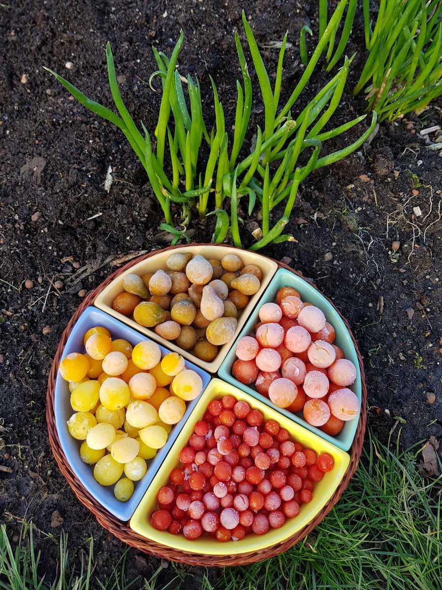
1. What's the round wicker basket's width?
261 mm
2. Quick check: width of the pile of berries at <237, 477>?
157 mm
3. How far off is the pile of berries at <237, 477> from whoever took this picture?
450 mm
